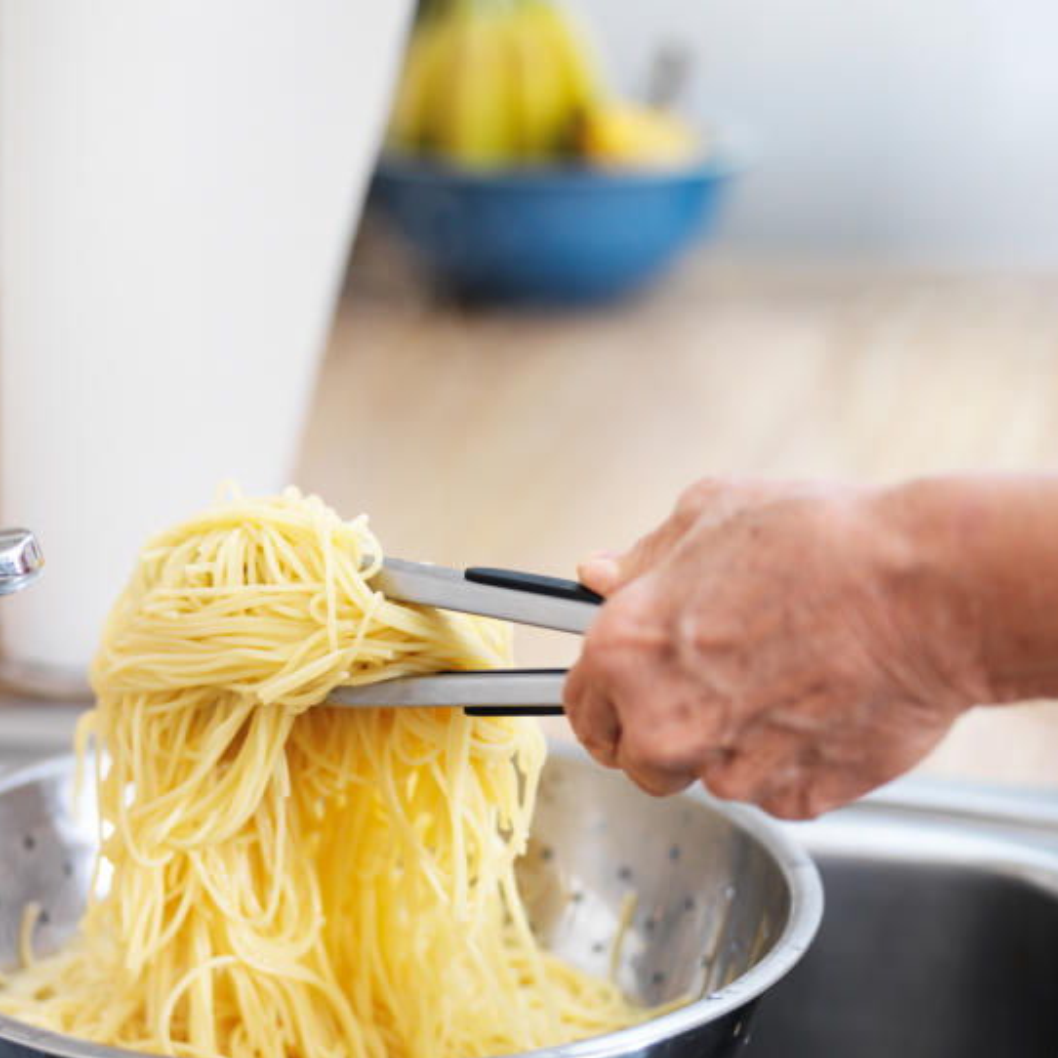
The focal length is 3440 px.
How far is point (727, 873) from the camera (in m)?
1.178
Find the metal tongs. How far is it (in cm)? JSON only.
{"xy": [492, 606], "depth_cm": 104.7}
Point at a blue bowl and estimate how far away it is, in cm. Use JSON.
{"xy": [547, 227], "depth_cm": 204.9}
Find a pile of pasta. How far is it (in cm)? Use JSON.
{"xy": [301, 818], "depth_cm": 114.0}
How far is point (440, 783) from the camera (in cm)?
112.3
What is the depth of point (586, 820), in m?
1.229
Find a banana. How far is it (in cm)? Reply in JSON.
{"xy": [418, 88], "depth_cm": 210.9}
